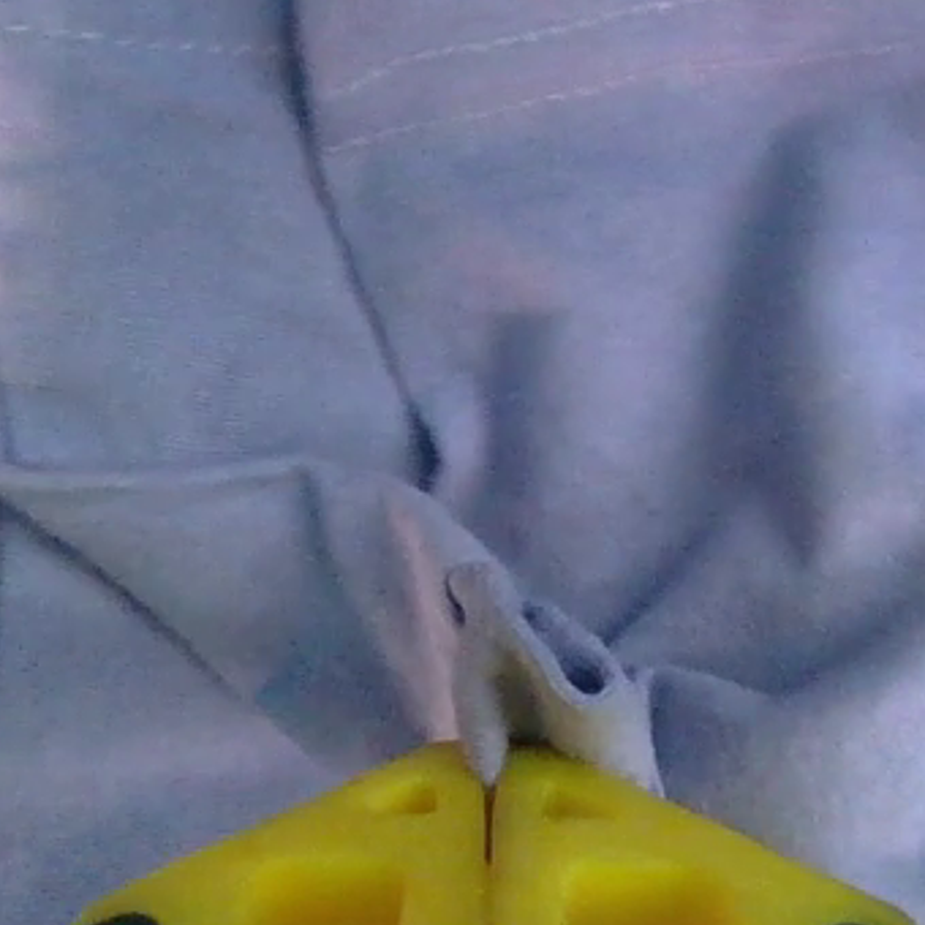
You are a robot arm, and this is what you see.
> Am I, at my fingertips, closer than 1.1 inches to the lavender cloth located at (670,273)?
no
